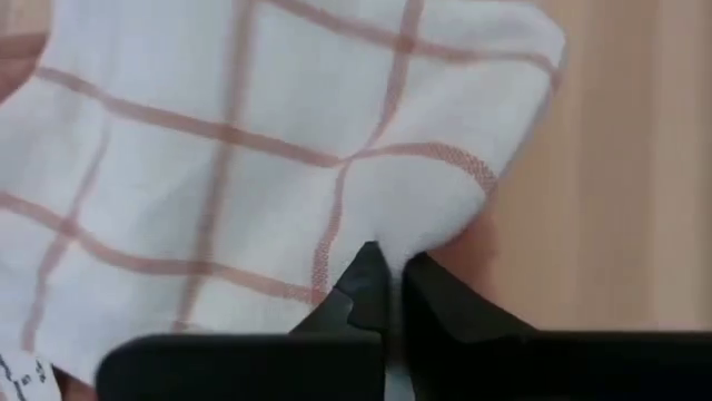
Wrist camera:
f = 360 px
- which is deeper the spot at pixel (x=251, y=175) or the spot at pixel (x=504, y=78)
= spot at pixel (x=251, y=175)
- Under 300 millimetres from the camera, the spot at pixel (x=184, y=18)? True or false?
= true
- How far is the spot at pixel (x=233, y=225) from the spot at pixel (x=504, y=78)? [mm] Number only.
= 131
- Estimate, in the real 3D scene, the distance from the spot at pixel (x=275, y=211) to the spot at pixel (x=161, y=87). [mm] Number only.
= 75
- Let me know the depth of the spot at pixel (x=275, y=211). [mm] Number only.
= 165
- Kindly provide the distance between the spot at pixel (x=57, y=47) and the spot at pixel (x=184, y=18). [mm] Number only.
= 70
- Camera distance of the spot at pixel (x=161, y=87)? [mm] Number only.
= 160
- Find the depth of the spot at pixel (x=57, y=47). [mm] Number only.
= 173
